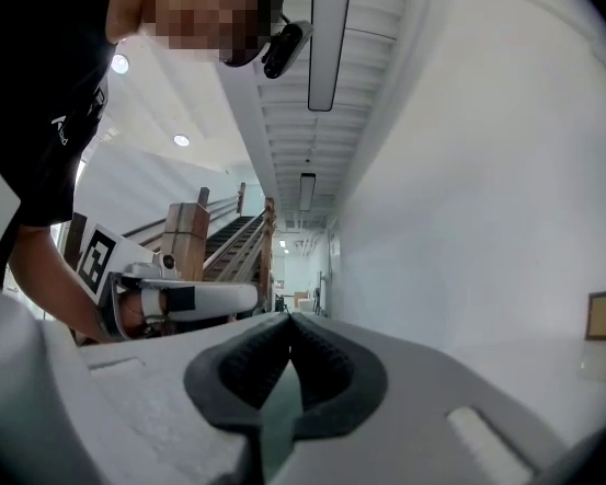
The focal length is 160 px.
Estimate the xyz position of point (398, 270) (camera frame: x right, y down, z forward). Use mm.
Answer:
(728, 223, 1181)

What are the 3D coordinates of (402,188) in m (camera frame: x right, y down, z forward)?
(0.742, -0.385, 1.095)

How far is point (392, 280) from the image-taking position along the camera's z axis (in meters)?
1.253

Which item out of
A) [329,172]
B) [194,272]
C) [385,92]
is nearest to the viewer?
[194,272]

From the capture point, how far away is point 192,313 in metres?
0.103

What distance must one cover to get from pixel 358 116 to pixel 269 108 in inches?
39.75

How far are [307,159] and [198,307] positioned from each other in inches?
101.89

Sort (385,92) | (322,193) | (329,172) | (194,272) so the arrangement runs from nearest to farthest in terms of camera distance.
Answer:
(194,272) < (385,92) < (329,172) < (322,193)

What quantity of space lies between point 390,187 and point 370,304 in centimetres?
117.0

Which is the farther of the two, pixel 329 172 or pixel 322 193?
pixel 322 193

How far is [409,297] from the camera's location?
1.012 m

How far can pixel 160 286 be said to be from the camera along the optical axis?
0.097 meters

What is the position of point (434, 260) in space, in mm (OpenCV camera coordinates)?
(729, 106, 797)

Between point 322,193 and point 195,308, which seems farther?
point 322,193

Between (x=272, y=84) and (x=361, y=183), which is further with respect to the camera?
(x=361, y=183)

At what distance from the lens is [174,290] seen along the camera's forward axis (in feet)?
0.326

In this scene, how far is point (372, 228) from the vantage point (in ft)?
5.567

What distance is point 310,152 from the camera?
7.168 ft

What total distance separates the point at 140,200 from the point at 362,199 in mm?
2944

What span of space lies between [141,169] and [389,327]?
3381mm

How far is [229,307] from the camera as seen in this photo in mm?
116

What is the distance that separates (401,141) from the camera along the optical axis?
1.013 m

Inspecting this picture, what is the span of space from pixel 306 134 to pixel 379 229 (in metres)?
1.454
